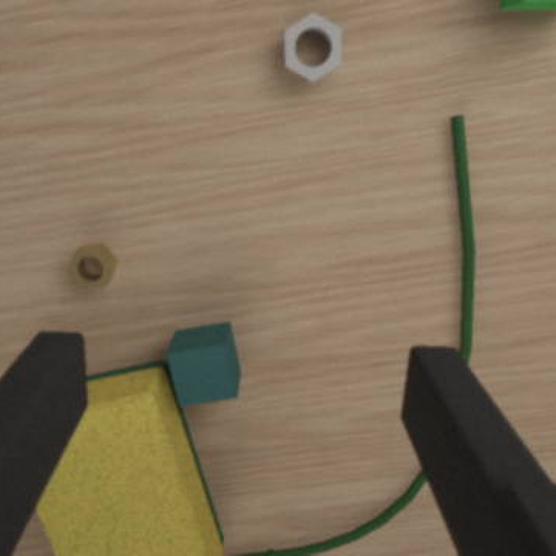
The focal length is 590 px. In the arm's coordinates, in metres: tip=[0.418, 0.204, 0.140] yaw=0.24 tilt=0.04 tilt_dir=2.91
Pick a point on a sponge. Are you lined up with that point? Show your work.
Sponge: pixel (130, 474)
Spot straight below the gripper: (257, 273)
Gap right in the picture ≈ -0.045 m
Gap up in the picture ≈ -0.075 m
Picture right, in the arm's axes = (cos(yaw), sin(yaw)) = (cos(0.24), sin(0.24)) = (0.971, 0.238)
Picture up, in the arm's axes = (-sin(yaw), cos(yaw)) = (-0.238, 0.971)
Move = gap right × picture right + gap up × picture up = -0.045 × (0.971, 0.238) + (-0.075) × (-0.238, 0.971) = (-0.026, -0.084) m
New position = tip + move = (0.418, 0.204) + (-0.026, -0.084) = (0.392, 0.120) m
Length of the move = √((-0.026)² + (-0.084)²) = 0.088 m
Lined up (within 0.02 m)? 0.088 ≥ 0.02, so no
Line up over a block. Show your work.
Block: pixel (204, 363)
Spot straight below the gripper: (257, 273)
Gap right in the picture ≈ -0.018 m
Gap up in the picture ≈ -0.030 m
Picture right, in the arm's axes = (cos(yaw), sin(yaw)) = (cos(0.24), sin(0.24)) = (0.971, 0.238)
Picture up, in the arm's axes = (-sin(yaw), cos(yaw)) = (-0.238, 0.971)
Move = gap right × picture right + gap up × picture up = -0.018 × (0.971, 0.238) + (-0.030) × (-0.238, 0.971) = (-0.010, -0.033) m
New position = tip + move = (0.418, 0.204) + (-0.010, -0.033) = (0.408, 0.171) m
Length of the move = √((-0.010)² + (-0.033)²) = 0.034 m
Lined up already (within 0.02 m)? 0.034 ≥ 0.02, so no
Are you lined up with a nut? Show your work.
Nut: pixel (88, 277)
Spot straight below the gripper: (257, 273)
Gap right in the picture ≈ -0.068 m
Gap up in the picture ≈ -0.003 m
Picture right, in the arm's axes = (cos(yaw), sin(yaw)) = (cos(0.24), sin(0.24)) = (0.971, 0.238)
Picture up, in the arm's axes = (-sin(yaw), cos(yaw)) = (-0.238, 0.971)
Move = gap right × picture right + gap up × picture up = -0.068 × (0.971, 0.238) + (-0.003) × (-0.238, 0.971) = (-0.065, -0.019) m
New position = tip + move = (0.418, 0.204) + (-0.065, -0.019) = (0.353, 0.185) m
Length of the move = √((-0.065)² + (-0.019)²) = 0.068 m
Lined up (within 0.02 m)? 0.068 ≥ 0.02, so no
